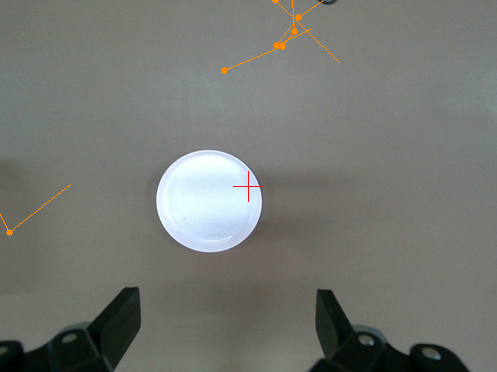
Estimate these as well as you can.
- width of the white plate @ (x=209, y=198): 18.6 cm
